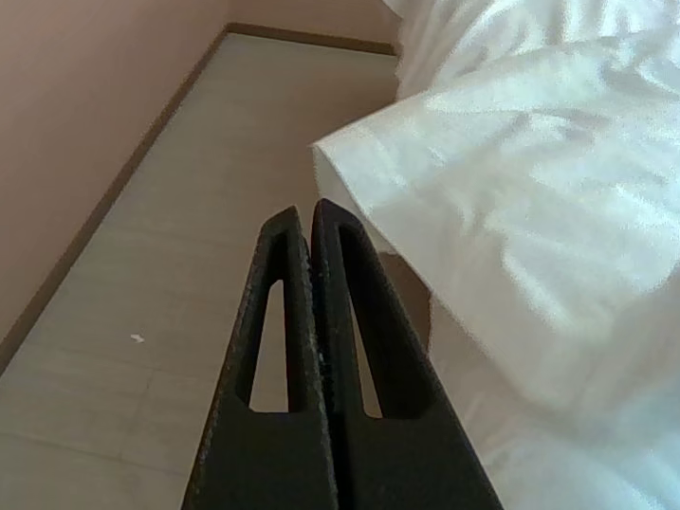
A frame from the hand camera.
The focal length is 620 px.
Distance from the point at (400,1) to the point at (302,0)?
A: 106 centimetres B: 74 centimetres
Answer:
B
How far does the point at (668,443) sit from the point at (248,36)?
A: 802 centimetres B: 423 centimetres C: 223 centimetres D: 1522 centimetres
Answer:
C
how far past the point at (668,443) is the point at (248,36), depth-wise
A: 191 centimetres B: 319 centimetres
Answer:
A
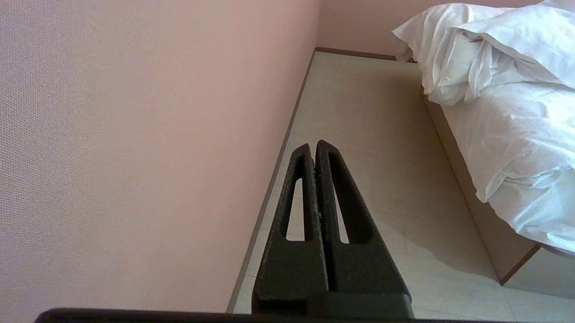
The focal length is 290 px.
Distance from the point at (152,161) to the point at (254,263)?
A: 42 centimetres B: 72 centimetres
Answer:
B
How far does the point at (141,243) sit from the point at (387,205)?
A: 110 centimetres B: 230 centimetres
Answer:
A
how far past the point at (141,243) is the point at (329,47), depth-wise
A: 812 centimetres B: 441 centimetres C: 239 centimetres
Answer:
C
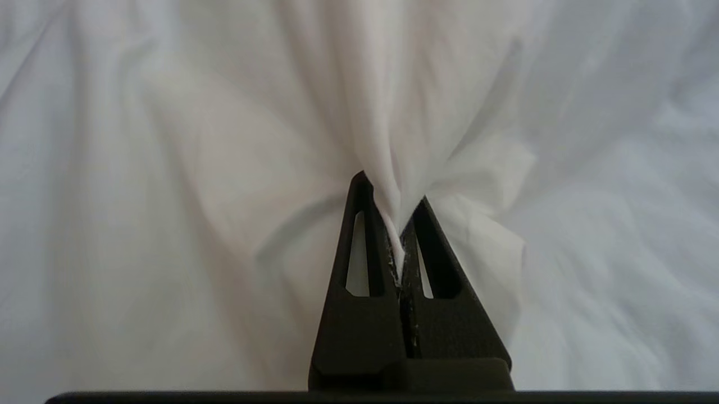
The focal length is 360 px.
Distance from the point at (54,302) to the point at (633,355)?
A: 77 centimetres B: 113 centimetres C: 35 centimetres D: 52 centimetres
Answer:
C
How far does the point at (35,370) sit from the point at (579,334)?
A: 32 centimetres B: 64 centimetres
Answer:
A
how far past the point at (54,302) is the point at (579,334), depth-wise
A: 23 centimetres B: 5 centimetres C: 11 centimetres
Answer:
B
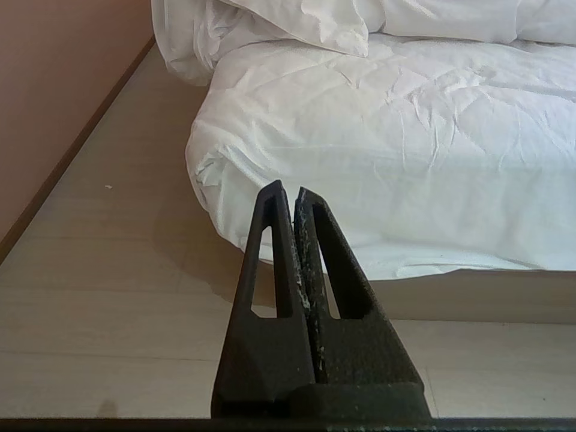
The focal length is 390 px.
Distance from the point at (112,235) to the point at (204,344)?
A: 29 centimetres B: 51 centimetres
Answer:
B
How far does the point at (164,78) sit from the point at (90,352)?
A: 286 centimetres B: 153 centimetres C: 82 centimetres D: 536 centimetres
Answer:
B
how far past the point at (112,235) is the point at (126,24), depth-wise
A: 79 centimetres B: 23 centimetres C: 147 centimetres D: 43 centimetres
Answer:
A
